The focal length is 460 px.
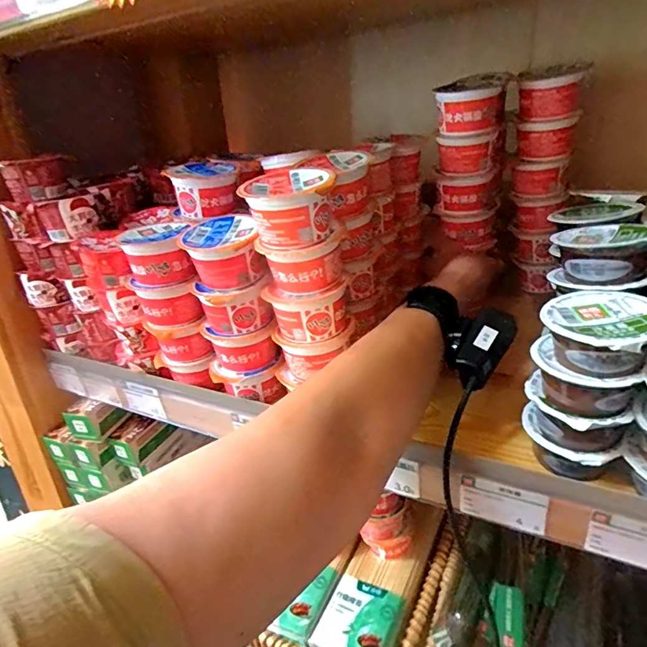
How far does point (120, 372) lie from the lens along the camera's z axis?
1.729 feet

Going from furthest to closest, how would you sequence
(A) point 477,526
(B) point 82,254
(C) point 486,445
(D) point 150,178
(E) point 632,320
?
(A) point 477,526 → (D) point 150,178 → (B) point 82,254 → (C) point 486,445 → (E) point 632,320

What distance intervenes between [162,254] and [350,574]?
1.524 feet

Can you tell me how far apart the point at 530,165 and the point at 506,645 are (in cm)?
54.0

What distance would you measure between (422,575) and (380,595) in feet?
0.219

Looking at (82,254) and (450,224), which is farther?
(450,224)

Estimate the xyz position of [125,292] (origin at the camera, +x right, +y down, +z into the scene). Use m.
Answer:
(-0.198, -0.031, 0.456)

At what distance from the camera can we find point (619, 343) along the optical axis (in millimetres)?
263

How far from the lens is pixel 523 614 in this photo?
0.529m

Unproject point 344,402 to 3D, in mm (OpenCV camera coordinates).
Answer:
(12, 47, 273)

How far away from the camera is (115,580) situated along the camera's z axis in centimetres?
15.9

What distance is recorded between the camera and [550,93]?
0.478 m

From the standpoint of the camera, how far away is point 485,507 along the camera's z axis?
350 mm

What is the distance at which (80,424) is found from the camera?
0.557 meters

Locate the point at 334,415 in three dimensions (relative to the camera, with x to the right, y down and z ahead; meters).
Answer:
(0.006, 0.053, 0.264)

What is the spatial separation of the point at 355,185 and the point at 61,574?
347 mm

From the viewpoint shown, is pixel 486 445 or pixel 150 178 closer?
pixel 486 445

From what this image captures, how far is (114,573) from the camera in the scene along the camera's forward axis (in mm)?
161

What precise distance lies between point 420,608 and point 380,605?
5.4cm

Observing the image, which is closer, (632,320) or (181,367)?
(632,320)

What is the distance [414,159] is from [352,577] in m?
0.524

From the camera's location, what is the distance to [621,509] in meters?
0.297

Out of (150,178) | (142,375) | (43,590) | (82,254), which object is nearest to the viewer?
(43,590)
